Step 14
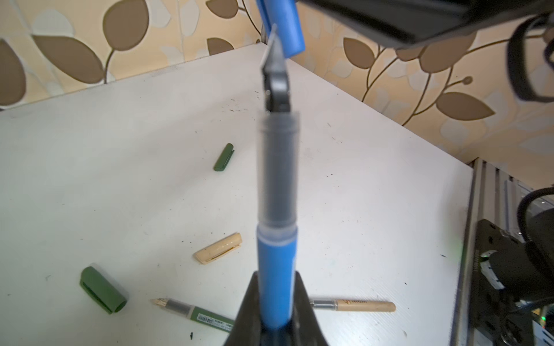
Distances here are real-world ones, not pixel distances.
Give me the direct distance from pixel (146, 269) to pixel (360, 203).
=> 32.6 cm
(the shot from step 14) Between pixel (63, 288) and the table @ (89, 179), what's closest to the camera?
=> Pixel (63, 288)
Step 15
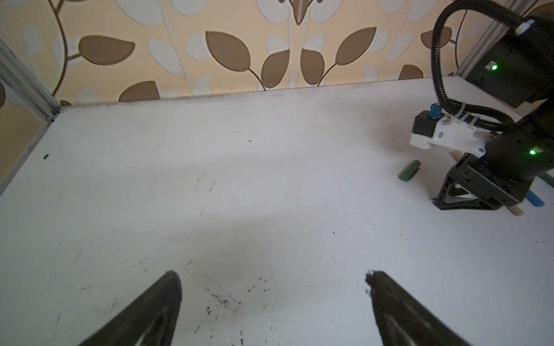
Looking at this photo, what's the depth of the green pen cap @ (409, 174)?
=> 35.5 cm
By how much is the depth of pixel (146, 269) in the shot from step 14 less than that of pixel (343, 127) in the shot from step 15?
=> 21.3 cm
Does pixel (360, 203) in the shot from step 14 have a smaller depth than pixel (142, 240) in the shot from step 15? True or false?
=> False
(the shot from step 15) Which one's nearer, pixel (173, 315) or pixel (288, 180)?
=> Pixel (173, 315)
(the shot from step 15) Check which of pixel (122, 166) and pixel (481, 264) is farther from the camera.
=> Pixel (122, 166)
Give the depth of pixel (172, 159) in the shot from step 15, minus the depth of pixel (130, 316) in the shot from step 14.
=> 15.9 cm
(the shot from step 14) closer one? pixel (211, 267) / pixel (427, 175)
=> Pixel (211, 267)
